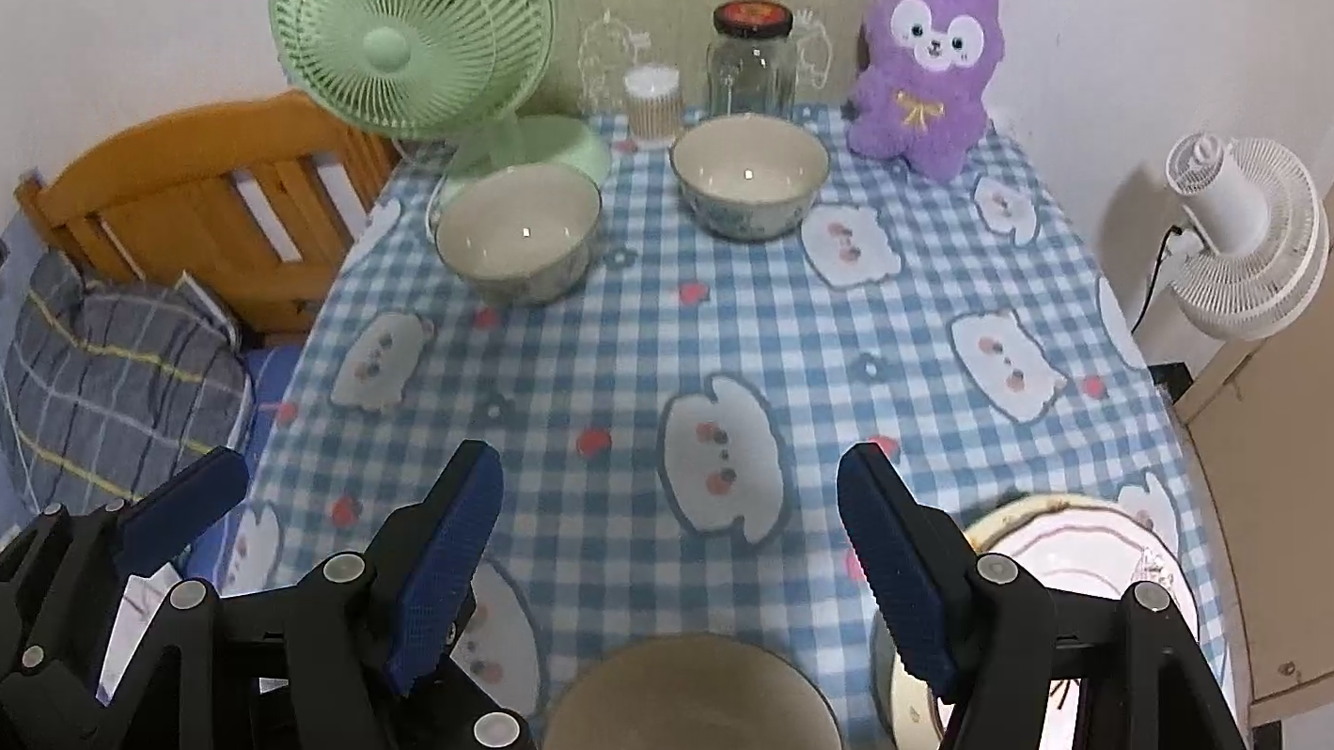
> Determine whether the shallow beige dish at (x=519, y=235) is narrower than 2 inches. (yes/no)
No.
> Estimate how far from the lens the purple plush is.
17.5 inches.
> Estimate depth: the shallow beige dish at (x=519, y=235).
17.7 inches.
